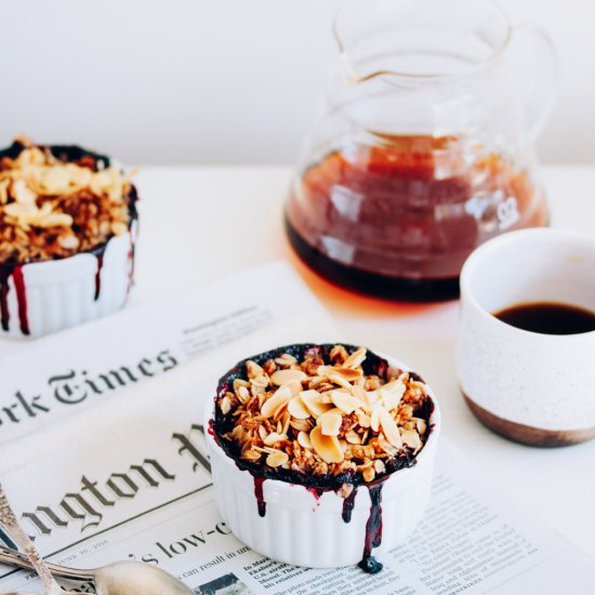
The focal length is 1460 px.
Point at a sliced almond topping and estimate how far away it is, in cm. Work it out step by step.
Pixel: (389, 427)
Opposite edges: (381, 407), (398, 447)
Size in the image = sqrt((398 - 381)^2 + (447 - 407)^2) = 43 px
Physical size: about 1.8 cm
Distance = focal length * physical size / size in the image = 1460 * 1.8 / 43 = 61.1 cm
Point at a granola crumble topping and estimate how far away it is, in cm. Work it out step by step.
Pixel: (324, 417)
Opposite edges: (215, 412), (427, 419)
Size in the image = sqrt((427 - 215)^2 + (419 - 412)^2) = 212 px
Physical size: about 8.7 cm
Distance = focal length * physical size / size in the image = 1460 * 8.7 / 212 = 59.9 cm
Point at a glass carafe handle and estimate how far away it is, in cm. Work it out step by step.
Pixel: (538, 76)
Opposite edges: (534, 24), (538, 135)
Size in the image = sqrt((538 - 534)^2 + (135 - 24)^2) = 111 px
Physical size: about 5.9 cm
Distance = focal length * physical size / size in the image = 1460 * 5.9 / 111 = 77.6 cm
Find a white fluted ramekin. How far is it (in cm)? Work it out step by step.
Pixel: (322, 514)
Opposite edges: (221, 514), (428, 497)
Size in the image = sqrt((428 - 221)^2 + (514 - 497)^2) = 208 px
Physical size: about 8.3 cm
Distance = focal length * physical size / size in the image = 1460 * 8.3 / 208 = 58.3 cm
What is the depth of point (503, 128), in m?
0.73
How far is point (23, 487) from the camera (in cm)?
62.9
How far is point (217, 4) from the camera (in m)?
0.86
